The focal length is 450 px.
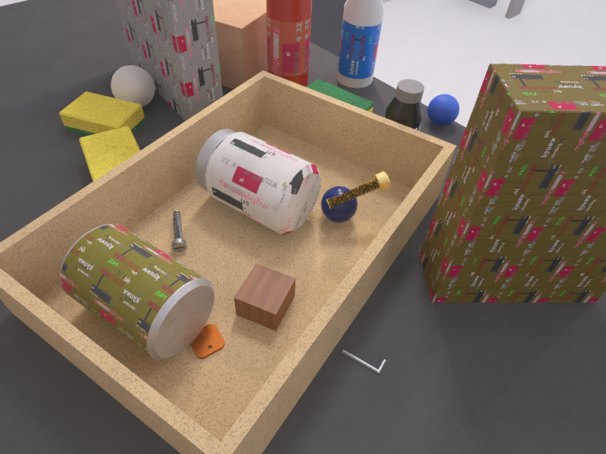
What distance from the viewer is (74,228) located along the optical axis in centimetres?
41.4

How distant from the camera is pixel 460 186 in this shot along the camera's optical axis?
1.200 ft

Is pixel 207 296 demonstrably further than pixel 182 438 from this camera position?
Yes

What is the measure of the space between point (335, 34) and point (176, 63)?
1.454 meters

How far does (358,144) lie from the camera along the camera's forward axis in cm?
54.4

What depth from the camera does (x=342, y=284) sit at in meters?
0.353

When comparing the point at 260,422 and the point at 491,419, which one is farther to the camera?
the point at 491,419

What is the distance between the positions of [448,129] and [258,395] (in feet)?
1.567

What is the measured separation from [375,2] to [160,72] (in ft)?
1.008

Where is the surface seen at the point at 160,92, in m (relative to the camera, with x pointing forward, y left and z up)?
(0.656, 0.209, 0.197)

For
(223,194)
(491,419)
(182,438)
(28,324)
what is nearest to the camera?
(182,438)

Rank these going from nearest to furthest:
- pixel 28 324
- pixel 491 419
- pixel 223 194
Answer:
pixel 491 419, pixel 28 324, pixel 223 194

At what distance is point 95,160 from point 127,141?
0.044m

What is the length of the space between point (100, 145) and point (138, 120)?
0.091 metres

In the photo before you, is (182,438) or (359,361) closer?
(182,438)

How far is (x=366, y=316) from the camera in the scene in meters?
0.421

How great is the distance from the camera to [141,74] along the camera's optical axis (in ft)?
1.971

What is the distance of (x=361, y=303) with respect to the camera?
416mm

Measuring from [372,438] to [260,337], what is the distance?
4.87 inches

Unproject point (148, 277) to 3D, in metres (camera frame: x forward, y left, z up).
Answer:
(0.345, 0.118, -0.039)

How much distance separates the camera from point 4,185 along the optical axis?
0.520 meters

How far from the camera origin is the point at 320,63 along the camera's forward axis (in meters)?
0.741

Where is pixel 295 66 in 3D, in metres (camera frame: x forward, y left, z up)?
(0.624, 0.010, 0.224)
